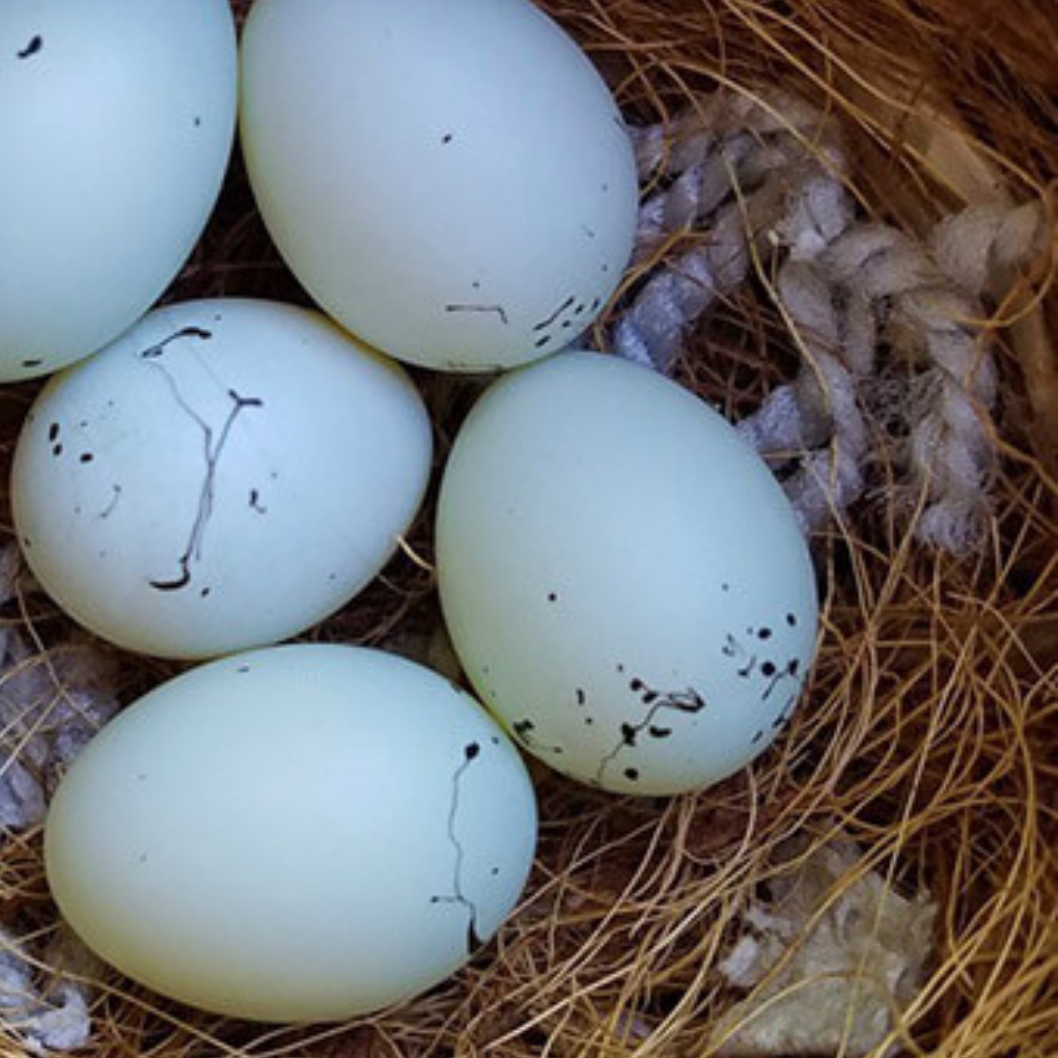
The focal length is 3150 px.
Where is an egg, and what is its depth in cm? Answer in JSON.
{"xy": [294, 832], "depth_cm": 12.0}
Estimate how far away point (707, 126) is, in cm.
13.4
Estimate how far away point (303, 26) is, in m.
0.125
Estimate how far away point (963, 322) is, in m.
0.128
